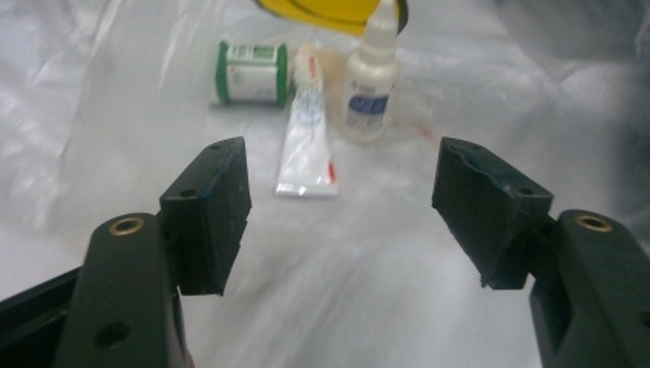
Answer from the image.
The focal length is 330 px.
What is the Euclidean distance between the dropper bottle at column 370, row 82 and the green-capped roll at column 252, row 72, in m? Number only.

0.075

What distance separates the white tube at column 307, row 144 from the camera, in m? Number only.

0.203

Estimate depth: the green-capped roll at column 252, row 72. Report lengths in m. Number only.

0.208

